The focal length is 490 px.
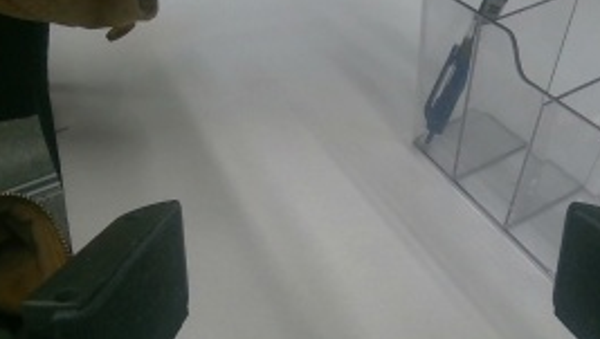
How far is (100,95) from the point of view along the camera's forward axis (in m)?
0.372

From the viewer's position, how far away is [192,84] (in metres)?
0.372

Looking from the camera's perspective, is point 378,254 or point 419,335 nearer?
point 419,335

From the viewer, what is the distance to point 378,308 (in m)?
0.222

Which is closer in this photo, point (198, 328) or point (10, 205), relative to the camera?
point (198, 328)

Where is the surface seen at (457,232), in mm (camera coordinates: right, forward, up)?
(82, 249, -33)

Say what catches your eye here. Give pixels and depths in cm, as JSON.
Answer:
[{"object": "blue pen", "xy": [470, 34], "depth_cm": 21.2}]

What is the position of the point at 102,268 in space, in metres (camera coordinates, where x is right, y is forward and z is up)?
(-0.028, 0.070, -0.014)

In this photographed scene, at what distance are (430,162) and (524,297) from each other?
0.097 m

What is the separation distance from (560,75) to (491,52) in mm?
66

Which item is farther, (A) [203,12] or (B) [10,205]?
(A) [203,12]

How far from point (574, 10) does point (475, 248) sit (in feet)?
0.397

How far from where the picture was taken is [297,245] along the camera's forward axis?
0.833 feet

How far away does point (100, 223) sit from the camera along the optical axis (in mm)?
280

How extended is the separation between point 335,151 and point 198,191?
0.086 metres

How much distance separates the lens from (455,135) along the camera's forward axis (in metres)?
0.252

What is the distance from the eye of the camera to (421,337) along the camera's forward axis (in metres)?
0.210

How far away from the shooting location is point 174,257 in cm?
8.7
